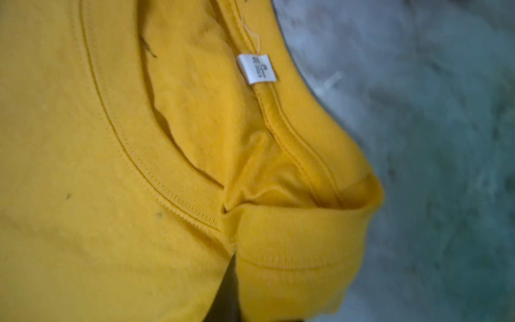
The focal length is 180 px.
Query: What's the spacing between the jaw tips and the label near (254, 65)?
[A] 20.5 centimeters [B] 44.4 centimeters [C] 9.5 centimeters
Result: C
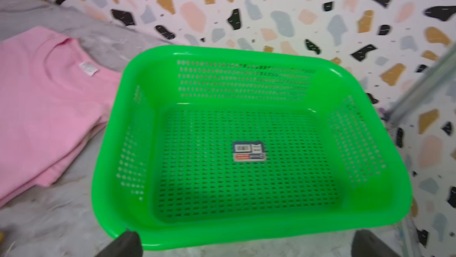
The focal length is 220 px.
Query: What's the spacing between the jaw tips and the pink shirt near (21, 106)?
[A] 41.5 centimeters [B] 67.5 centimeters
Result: A
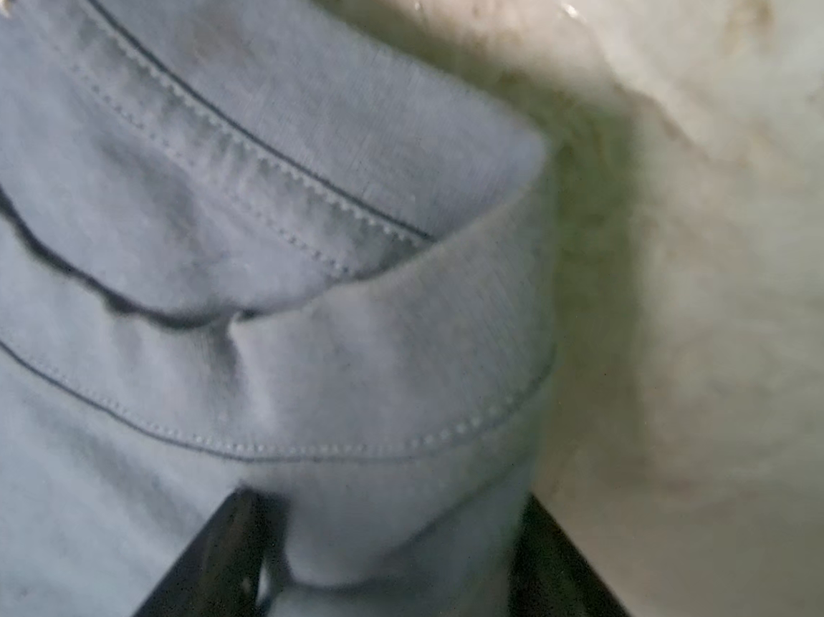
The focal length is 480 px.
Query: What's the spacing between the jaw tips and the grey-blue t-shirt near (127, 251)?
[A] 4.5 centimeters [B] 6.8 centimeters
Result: B
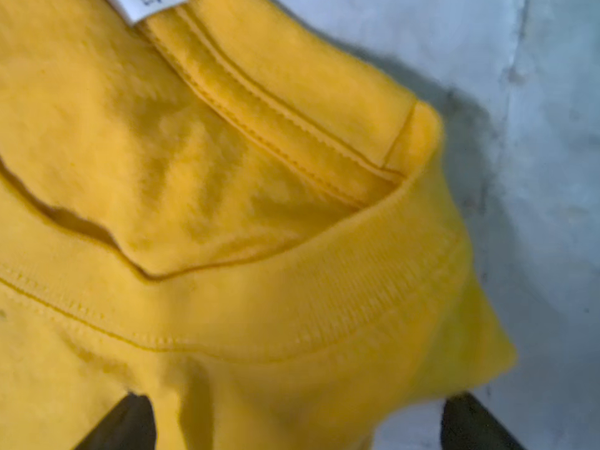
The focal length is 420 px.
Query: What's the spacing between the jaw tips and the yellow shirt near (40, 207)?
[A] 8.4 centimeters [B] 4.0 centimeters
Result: A
